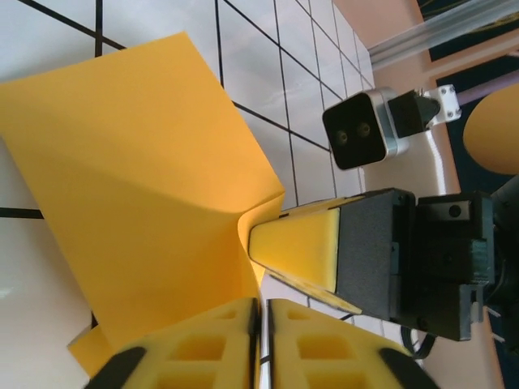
> For the fingers to point straight at the paper at (x=138, y=178), how much horizontal and vertical travel is needed? No need to be exact. Answer in a sentence.
Before approaching the paper at (x=138, y=178), the arm must first move 0.05 m left and 0.02 m up.
> Would moving the gripper 0.029 m in its pointing direction leave it still before the paper at (x=138, y=178)? True or false?
True
